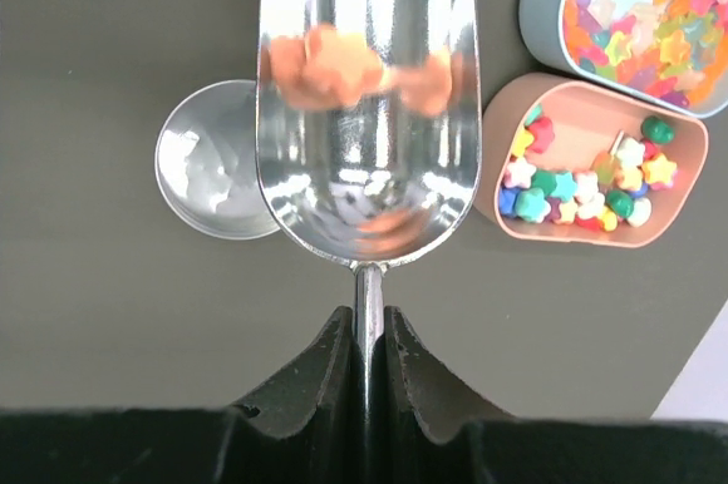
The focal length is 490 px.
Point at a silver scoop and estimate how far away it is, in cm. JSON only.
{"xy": [363, 113], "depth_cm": 11.9}
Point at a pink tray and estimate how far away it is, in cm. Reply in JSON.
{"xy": [701, 157], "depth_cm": 36.4}
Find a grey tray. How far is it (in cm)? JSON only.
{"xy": [540, 0], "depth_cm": 26.8}
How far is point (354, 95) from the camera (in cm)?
11.9
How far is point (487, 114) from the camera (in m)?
0.307
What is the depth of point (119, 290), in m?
0.272
